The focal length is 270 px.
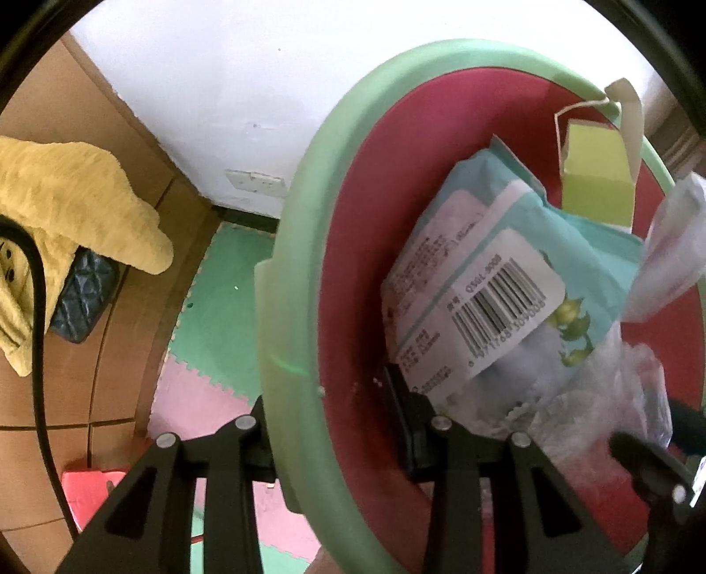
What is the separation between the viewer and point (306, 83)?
0.292 m

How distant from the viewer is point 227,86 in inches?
12.28

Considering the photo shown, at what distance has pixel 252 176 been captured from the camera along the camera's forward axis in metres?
0.566

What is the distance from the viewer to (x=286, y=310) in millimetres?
67

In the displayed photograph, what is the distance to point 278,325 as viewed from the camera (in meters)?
0.067

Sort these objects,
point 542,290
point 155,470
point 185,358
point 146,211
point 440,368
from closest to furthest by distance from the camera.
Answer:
point 155,470 → point 542,290 → point 440,368 → point 146,211 → point 185,358

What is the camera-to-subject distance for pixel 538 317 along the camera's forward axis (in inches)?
3.23

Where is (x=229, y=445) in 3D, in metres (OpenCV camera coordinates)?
(-0.033, 0.042, 0.065)

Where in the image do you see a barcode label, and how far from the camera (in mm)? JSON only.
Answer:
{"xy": [508, 282], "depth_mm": 92}

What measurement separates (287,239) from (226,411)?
0.937 meters

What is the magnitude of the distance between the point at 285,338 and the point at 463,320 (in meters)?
0.076

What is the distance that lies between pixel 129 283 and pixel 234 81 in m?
0.551

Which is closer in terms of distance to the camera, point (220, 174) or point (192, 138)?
point (192, 138)

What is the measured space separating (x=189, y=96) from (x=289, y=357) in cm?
54.0

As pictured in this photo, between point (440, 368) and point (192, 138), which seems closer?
point (440, 368)

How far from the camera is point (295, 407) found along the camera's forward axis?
0.205 ft

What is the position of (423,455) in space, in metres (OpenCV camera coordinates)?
(0.023, 0.046, 0.070)

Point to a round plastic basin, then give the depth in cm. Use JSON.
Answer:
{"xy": [305, 185], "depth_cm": 7.1}

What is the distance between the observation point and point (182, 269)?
31.10 inches

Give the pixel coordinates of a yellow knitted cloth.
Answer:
(66, 185)
